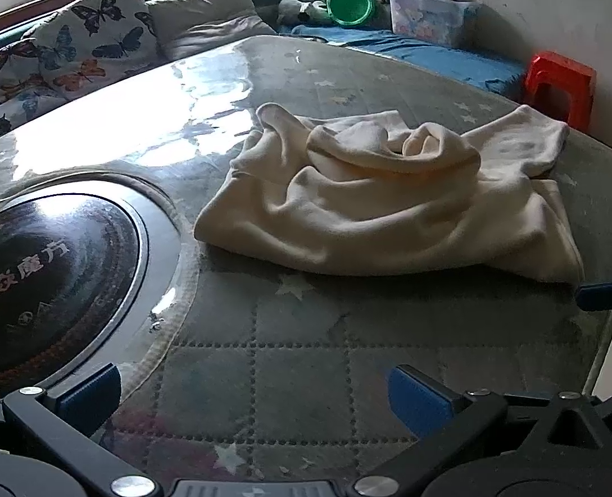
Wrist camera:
Operator: Depth check: which is nearer the camera, the spot at (181, 18) or the spot at (580, 299)?
Robot: the spot at (580, 299)
Operator: Range to the spot at (557, 225)? Roughly is fine. Don't use digits.
Robot: twenty-seven centimetres
Operator: Can you estimate how far the spot at (181, 18) is from the spot at (84, 340)? Roughly is fine. Don't use digits.
Robot: one hundred ninety-five centimetres
Operator: Q: distance between the spot at (142, 255) and the spot at (557, 225)? Roughly is fine. Don't use digits.
Robot: thirty-one centimetres
Operator: Relative to the camera, is the spot at (189, 491) farther off than the spot at (43, 325)?
Robot: no
